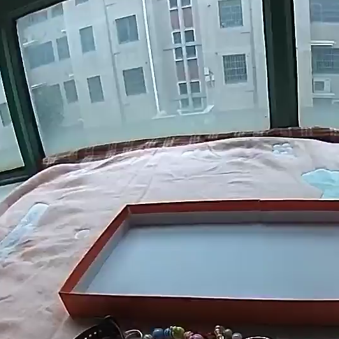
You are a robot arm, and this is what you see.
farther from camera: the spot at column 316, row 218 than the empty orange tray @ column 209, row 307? yes
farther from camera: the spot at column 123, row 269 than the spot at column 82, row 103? no
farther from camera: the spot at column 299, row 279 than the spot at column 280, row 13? no
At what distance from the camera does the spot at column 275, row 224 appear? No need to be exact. 47 centimeters
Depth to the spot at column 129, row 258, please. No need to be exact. 46 centimeters
